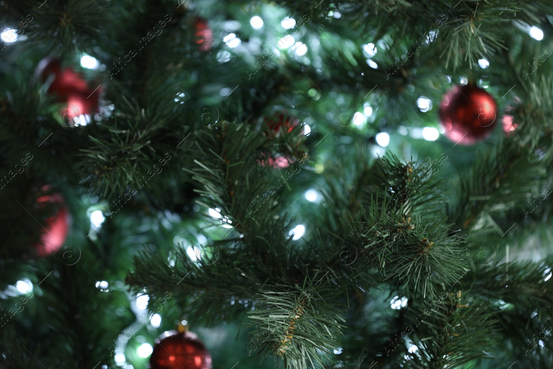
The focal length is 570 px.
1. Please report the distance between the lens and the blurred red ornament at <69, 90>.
0.477 m
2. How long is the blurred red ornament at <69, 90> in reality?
0.062 m
